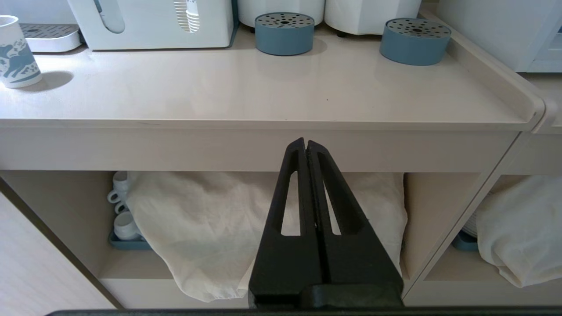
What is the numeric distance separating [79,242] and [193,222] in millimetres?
257

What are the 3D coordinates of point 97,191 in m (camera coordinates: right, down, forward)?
(-0.464, 0.079, 0.720)

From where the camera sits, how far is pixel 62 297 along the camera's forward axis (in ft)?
2.493

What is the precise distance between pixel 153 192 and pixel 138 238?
160 mm

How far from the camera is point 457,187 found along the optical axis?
0.533 metres

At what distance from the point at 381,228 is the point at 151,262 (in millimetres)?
600

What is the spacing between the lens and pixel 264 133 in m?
0.404

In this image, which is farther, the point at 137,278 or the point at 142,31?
the point at 137,278

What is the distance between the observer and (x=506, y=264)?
730mm

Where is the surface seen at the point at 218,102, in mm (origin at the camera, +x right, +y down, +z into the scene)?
(-93, -85, 422)

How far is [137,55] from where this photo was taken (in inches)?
21.75

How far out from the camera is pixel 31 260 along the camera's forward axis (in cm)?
62.9

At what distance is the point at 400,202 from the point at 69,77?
28.85 inches

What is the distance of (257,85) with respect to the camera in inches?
18.24

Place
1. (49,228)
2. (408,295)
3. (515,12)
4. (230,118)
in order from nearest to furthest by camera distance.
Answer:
(230,118)
(515,12)
(49,228)
(408,295)

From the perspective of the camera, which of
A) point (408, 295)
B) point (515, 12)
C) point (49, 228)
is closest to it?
point (515, 12)

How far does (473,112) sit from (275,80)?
11.80 inches

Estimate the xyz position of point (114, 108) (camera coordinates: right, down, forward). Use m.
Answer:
(-0.240, -0.074, 0.410)

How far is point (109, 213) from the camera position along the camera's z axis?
76.9 cm

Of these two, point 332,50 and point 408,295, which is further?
point 408,295

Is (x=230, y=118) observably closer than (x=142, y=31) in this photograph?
Yes

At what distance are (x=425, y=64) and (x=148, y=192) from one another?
669 millimetres

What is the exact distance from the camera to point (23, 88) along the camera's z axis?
0.452 meters
